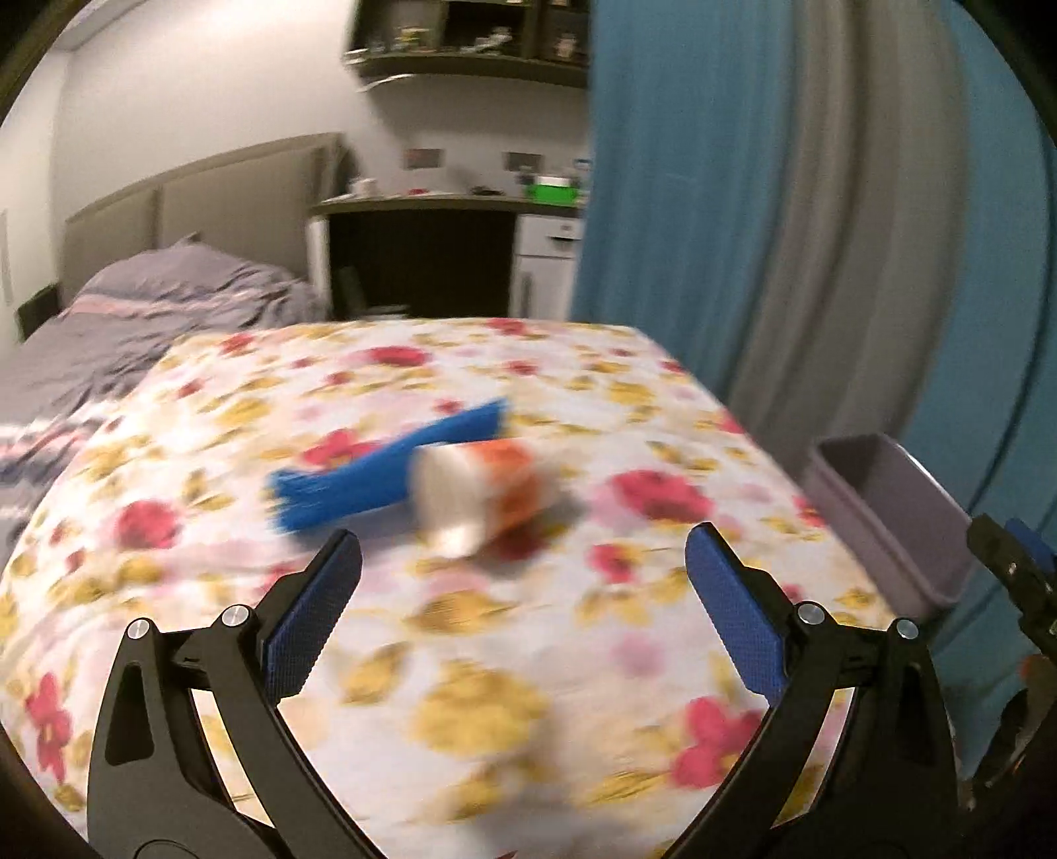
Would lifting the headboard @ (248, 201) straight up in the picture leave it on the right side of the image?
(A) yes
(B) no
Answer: B
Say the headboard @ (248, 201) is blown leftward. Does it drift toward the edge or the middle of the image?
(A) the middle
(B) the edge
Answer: B
